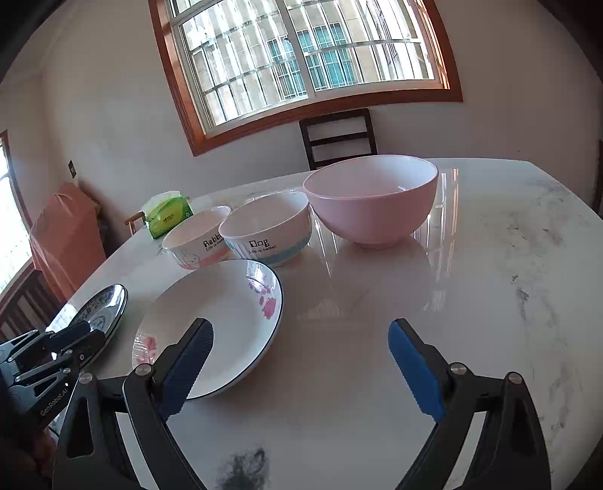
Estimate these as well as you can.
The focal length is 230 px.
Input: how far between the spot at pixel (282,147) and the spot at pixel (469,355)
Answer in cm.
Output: About 118.9 centimetres, straight-line.
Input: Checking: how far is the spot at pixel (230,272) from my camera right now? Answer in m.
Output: Depth: 0.255 metres.
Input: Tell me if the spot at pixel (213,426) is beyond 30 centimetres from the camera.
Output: Nope.
